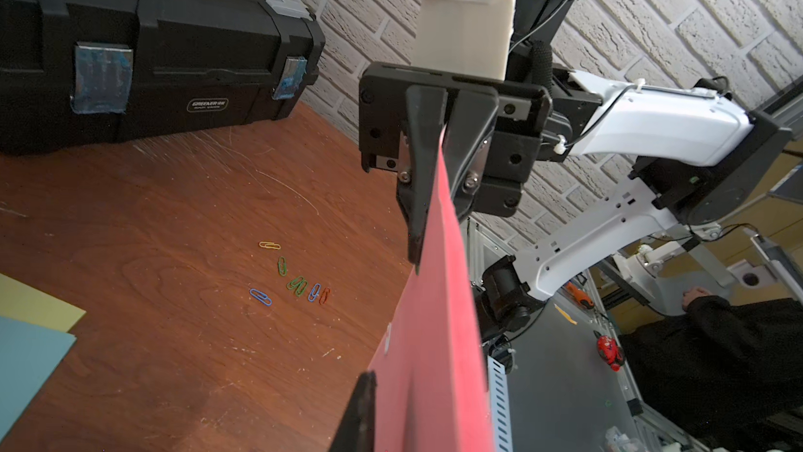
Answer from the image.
Question for the scene: gripper goes 290mm ahead in its facing direction — is the yellow paper sheet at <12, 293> still beyond it?
No.
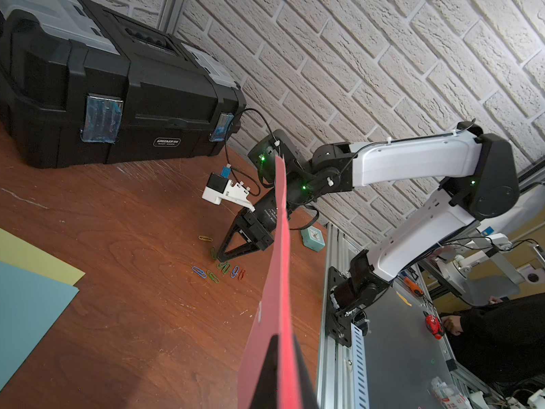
Question for the scene: gripper goes 200mm ahead in its facing direction — is the blue sheet at <14, 301> still beyond it?
No.
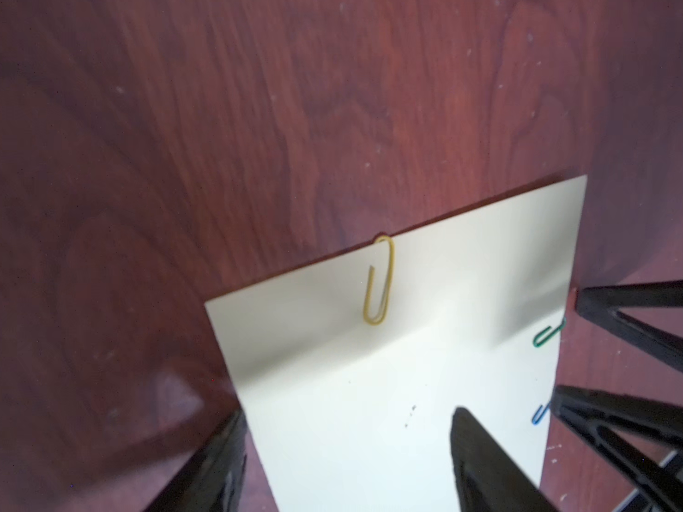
Question for the scene: gripper goes 40mm ahead in its facing direction — is the yellow clip still beyond it?
No.
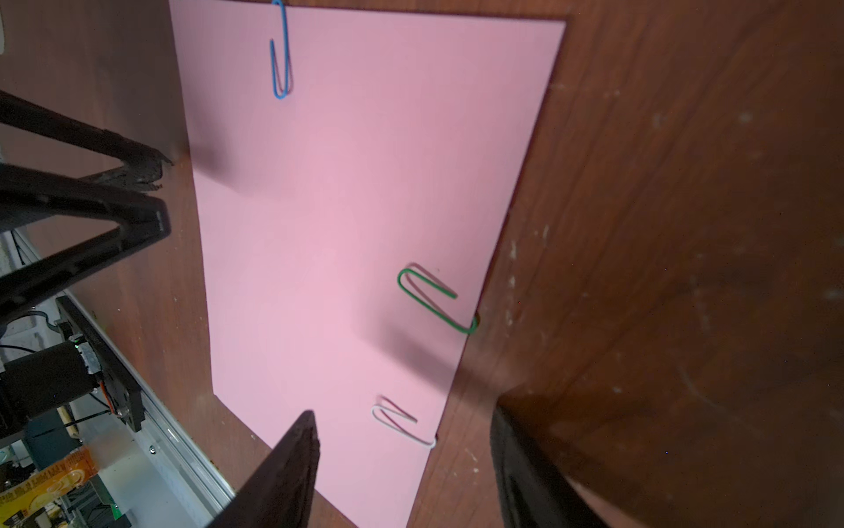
Question for the scene: gripper goes 40mm ahead in its facing direction — is the blue paperclip at <282, 94> still beyond it?
Yes.
